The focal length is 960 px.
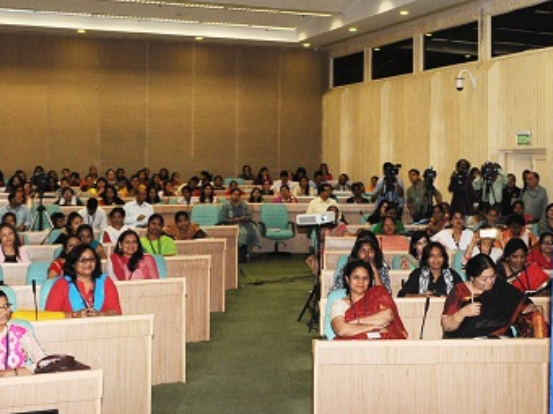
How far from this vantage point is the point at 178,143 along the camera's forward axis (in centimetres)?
2150

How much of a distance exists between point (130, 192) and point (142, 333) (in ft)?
39.9

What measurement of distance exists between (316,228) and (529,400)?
19.6 feet

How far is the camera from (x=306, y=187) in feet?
57.5

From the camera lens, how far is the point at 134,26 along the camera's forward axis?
19774 millimetres

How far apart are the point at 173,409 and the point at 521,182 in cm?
936

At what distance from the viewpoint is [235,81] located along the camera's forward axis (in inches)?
857

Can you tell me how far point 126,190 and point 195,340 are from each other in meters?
9.69

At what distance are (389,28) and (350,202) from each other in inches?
165

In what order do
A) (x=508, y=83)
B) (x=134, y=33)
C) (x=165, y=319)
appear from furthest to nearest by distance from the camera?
1. (x=134, y=33)
2. (x=508, y=83)
3. (x=165, y=319)

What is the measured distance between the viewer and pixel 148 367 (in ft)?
17.9

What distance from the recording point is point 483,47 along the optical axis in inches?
587

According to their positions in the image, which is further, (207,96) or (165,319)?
(207,96)

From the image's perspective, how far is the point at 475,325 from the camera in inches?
219

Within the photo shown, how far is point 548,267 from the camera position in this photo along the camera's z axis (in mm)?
7985

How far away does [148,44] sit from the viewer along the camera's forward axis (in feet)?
69.6

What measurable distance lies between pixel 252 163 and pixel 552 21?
32.3 ft

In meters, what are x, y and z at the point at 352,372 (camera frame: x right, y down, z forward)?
(0.37, 0.81, 4.68)

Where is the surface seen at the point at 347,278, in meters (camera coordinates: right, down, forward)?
(0.43, 0.43, 5.80)

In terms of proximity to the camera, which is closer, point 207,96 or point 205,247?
point 205,247

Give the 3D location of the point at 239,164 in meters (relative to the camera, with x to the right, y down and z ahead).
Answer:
(-0.82, -0.96, 21.88)

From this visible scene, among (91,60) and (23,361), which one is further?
(91,60)

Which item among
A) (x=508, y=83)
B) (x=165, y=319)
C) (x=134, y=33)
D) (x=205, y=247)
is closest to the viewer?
(x=165, y=319)
